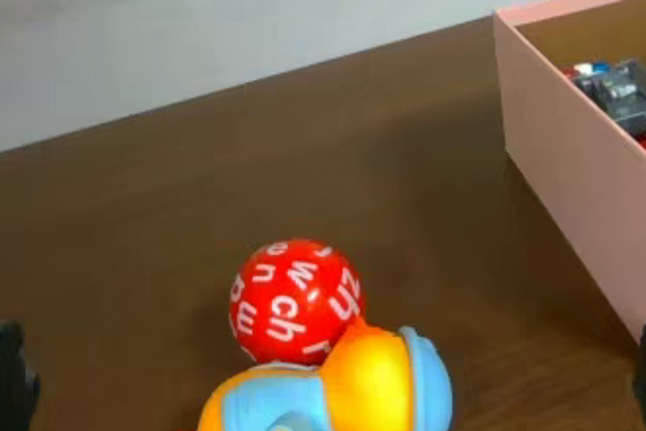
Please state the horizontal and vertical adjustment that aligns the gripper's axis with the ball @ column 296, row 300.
It's 2.0 centimetres to the left and 12.5 centimetres down.
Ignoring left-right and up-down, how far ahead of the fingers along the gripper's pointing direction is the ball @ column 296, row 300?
I'd say 15.2 centimetres.
